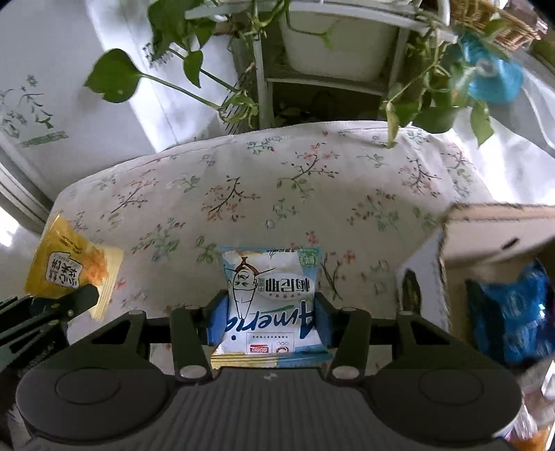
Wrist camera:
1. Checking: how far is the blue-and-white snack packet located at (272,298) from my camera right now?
128 millimeters
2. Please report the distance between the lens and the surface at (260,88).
429 millimeters
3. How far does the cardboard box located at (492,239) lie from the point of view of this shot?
120 millimeters
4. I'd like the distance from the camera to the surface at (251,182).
245 millimeters
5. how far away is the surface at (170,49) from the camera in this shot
218 millimeters
